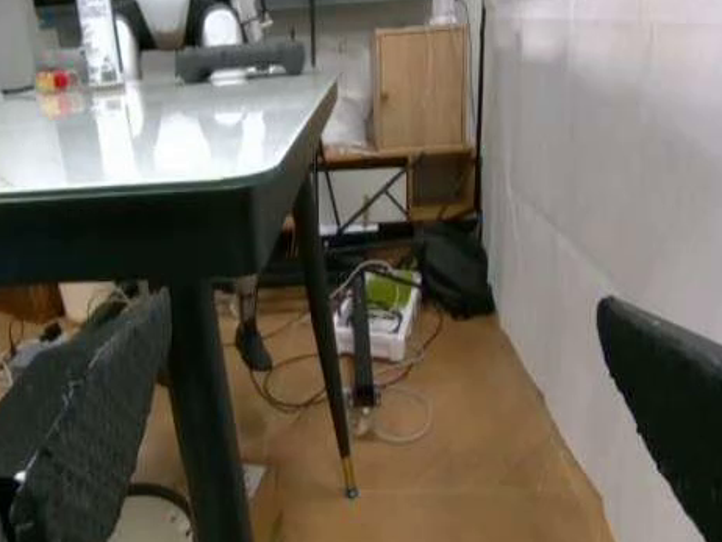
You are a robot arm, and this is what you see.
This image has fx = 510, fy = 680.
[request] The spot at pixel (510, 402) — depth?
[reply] 1.56 metres.
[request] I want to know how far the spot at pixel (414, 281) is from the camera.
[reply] 2.08 metres.
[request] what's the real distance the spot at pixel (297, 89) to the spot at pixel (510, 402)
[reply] 1.16 metres.
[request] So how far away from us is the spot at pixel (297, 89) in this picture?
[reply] 0.64 metres.
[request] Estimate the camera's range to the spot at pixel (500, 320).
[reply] 1.84 metres.
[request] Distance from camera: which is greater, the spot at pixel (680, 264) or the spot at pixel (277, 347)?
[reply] The spot at pixel (277, 347).
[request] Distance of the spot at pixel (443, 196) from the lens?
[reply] 2.45 metres.
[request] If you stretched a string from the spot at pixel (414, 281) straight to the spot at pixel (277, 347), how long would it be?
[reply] 0.60 metres.
